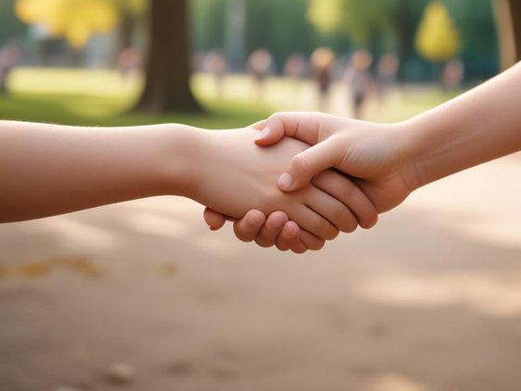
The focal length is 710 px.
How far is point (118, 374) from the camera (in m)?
3.06
